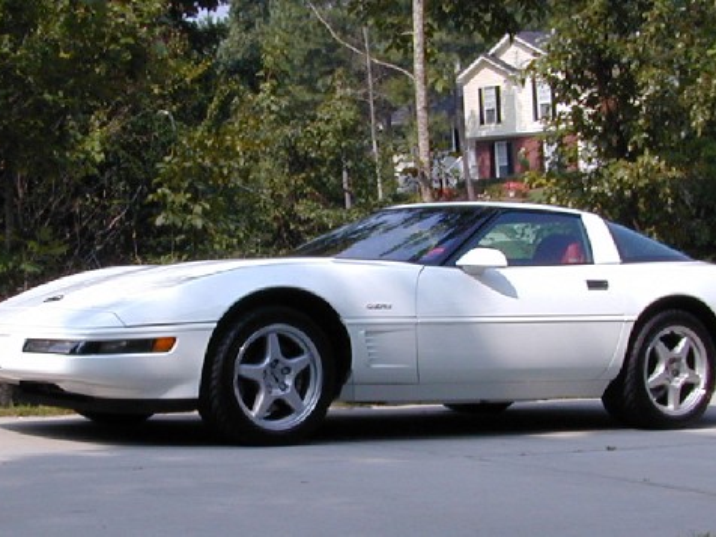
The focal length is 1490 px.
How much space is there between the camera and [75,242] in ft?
46.4

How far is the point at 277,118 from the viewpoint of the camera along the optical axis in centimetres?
1825

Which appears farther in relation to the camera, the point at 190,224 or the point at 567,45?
the point at 567,45

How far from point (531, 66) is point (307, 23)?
4713cm

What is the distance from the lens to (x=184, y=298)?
7.14 metres

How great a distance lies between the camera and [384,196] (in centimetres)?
1908

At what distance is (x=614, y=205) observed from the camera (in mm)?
16006

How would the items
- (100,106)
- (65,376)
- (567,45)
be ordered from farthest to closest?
(567,45), (100,106), (65,376)

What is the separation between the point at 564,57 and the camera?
624 inches

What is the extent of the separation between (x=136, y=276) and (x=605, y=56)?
917cm

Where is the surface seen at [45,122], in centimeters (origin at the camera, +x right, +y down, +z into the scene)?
(-238, -111, 1139)

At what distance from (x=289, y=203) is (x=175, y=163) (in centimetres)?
446

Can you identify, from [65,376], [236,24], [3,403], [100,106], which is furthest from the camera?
[236,24]

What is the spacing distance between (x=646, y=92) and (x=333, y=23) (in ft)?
144

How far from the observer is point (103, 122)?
47.1ft

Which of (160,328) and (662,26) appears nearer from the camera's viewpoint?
(160,328)

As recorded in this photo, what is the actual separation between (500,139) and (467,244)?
57.4 m

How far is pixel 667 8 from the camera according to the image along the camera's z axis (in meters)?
15.5

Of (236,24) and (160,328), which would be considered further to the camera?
(236,24)

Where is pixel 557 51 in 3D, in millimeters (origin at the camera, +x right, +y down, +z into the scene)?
(2118, -2302, 15848)

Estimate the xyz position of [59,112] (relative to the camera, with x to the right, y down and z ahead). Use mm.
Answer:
(-2283, -1196, 11394)

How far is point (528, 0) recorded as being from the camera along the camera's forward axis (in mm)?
14238

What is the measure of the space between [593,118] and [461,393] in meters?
8.76
